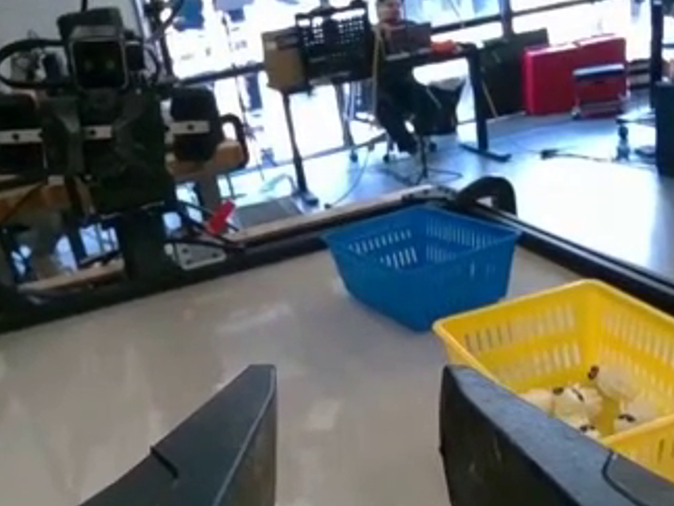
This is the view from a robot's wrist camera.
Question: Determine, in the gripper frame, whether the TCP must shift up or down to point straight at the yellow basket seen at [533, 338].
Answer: down

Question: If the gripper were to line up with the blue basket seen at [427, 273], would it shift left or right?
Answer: right

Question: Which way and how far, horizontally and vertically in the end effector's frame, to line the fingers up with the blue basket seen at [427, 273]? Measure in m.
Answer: right by 0.075 and down by 0.110

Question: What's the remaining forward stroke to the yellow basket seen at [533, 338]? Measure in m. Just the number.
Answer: 0.290

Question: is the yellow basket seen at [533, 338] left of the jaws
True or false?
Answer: False

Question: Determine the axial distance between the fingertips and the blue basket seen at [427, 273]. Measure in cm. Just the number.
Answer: 38.9

